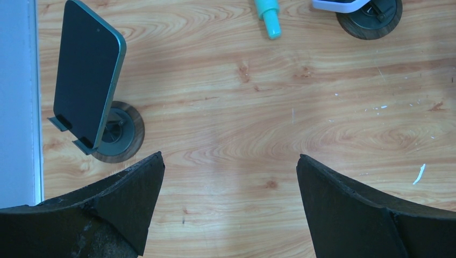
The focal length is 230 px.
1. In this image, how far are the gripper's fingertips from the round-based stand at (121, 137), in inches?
The gap is 9.8in.
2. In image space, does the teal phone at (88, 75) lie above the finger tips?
Yep.
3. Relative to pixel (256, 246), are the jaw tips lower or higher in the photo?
The jaw tips are higher in the photo.
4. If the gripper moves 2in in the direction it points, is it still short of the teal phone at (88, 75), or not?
yep
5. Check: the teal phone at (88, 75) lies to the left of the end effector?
yep
